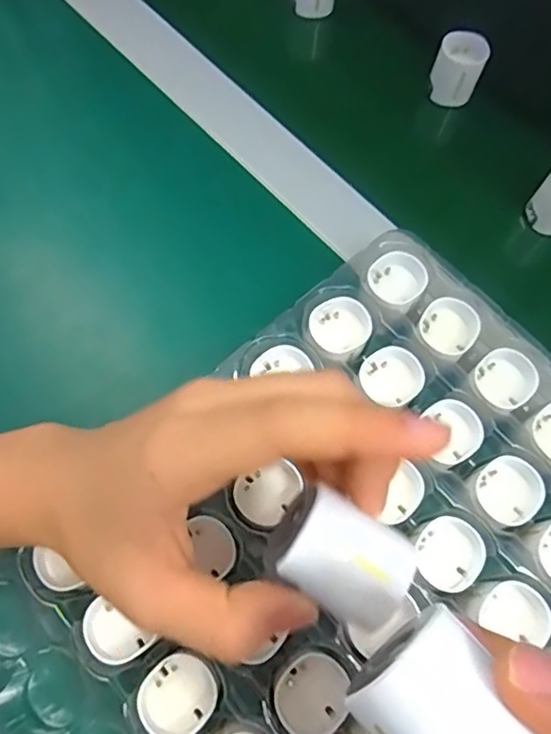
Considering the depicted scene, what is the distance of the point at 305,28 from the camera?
0.448 metres

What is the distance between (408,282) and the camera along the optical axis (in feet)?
1.027

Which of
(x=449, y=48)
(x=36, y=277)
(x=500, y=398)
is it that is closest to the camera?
(x=500, y=398)

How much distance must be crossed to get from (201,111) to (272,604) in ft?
1.193

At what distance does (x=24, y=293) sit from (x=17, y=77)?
179 millimetres

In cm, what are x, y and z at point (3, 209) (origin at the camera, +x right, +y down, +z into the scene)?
(-21.9, -12.7, 46.7)

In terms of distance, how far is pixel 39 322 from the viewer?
20.87 inches

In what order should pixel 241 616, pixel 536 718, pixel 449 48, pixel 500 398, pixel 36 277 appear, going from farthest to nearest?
pixel 36 277 > pixel 449 48 > pixel 500 398 > pixel 241 616 > pixel 536 718

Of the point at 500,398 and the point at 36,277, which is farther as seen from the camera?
the point at 36,277

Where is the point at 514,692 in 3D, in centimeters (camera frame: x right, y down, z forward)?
(4.4, 6.0, 10.7)

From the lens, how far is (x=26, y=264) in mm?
500

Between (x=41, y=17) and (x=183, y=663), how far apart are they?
414 millimetres

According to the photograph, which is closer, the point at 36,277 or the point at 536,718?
the point at 536,718

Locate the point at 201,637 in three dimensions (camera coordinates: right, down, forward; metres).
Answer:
(-0.021, 0.077, 0.165)

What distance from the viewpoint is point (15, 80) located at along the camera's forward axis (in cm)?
40.8

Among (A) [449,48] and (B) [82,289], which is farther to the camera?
(B) [82,289]

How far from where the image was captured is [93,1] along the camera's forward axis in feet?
1.355

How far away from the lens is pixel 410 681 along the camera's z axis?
11.7cm

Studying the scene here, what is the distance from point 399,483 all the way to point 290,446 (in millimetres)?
133

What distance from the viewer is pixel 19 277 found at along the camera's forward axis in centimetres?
50.3

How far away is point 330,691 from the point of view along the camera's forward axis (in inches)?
9.60

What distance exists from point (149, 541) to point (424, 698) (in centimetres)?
8.8

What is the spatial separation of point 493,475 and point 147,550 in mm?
174
